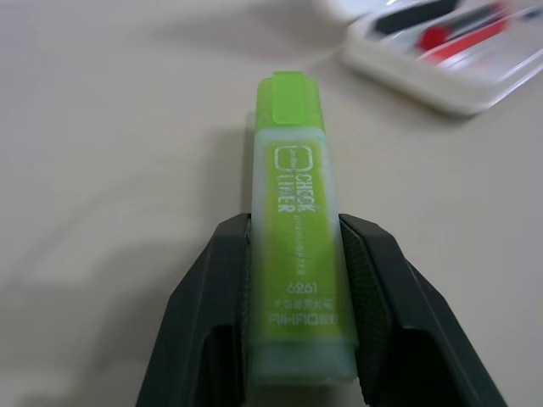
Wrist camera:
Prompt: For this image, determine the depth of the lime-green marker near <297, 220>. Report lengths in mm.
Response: 91mm

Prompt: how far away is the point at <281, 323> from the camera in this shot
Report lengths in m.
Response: 0.076m

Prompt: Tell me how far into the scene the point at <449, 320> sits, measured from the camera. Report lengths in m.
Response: 0.062m

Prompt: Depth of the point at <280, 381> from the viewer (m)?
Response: 0.072m

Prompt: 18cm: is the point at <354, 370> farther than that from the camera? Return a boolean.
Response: false

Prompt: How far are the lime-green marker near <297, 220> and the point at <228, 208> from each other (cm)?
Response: 3.9cm

